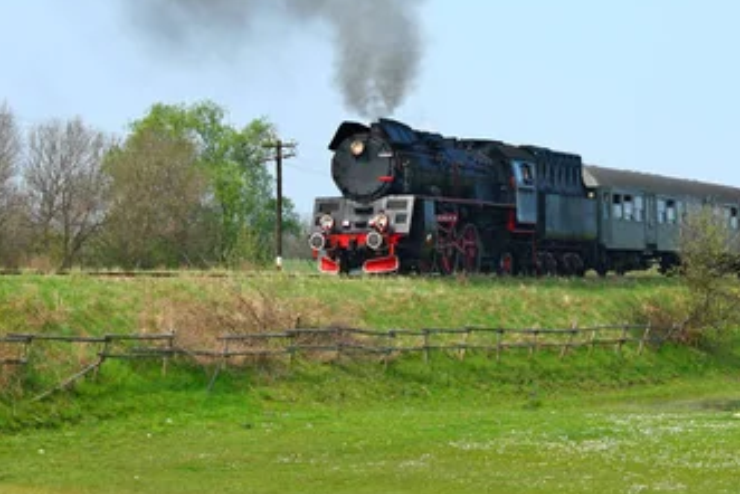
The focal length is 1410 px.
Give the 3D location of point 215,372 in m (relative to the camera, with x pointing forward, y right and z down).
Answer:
(36.01, -3.88, 3.16)

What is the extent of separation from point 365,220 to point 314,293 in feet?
20.2

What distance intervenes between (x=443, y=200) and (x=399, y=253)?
2524 millimetres

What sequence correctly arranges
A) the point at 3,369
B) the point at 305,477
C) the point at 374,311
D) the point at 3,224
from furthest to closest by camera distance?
the point at 3,224 → the point at 374,311 → the point at 3,369 → the point at 305,477

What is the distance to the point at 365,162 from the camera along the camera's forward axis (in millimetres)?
49060

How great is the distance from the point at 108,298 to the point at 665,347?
868 inches

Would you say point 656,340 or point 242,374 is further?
point 656,340

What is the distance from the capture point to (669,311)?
5231 cm

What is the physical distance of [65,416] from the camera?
31.8m

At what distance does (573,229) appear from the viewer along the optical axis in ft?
193

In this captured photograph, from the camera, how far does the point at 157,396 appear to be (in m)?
34.0

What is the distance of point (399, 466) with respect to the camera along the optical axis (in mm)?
27426

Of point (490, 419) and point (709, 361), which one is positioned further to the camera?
point (709, 361)

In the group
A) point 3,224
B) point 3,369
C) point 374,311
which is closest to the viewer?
point 3,369

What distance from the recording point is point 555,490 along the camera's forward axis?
24654 mm

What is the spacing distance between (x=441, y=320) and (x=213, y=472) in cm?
1896

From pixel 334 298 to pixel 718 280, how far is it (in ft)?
54.9

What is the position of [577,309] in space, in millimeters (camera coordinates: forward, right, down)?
(51348, 7633, 2305)

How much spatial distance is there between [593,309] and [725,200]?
21.7m

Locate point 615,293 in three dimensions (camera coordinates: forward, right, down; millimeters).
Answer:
(54789, 9653, 1849)

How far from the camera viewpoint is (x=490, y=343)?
44012mm

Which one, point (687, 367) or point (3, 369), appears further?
point (687, 367)

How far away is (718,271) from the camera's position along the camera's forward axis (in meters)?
52.4
